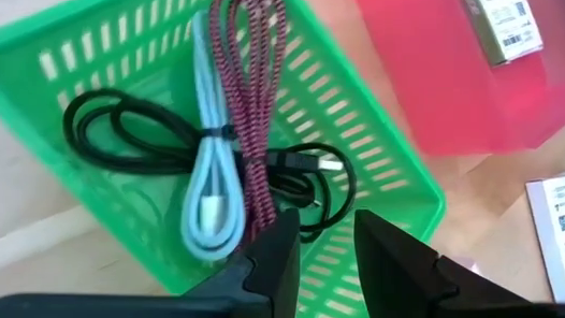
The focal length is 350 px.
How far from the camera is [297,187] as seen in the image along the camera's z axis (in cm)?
17.5

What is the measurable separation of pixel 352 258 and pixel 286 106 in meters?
0.082

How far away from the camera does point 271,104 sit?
0.150 m

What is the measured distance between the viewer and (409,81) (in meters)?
0.233

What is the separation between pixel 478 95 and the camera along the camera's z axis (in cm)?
19.8

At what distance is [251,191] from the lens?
146 mm

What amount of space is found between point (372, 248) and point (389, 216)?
0.095 metres

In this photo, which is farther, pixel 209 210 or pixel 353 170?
pixel 353 170

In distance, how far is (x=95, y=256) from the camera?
0.137 meters

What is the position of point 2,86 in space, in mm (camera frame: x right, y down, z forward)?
(-83, -21, 102)

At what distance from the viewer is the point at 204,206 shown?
0.137m

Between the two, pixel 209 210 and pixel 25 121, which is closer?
pixel 25 121

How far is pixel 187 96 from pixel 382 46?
143 millimetres

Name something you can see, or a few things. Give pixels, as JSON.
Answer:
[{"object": "light blue cable", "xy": [211, 182]}, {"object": "black cable", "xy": [121, 138]}, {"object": "dark red cord", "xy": [255, 95]}]

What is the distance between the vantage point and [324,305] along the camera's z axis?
0.151 metres

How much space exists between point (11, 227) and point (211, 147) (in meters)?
0.078

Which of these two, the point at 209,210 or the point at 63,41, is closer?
the point at 63,41

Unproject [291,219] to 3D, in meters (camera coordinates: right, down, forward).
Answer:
(0.003, 0.017, 0.095)
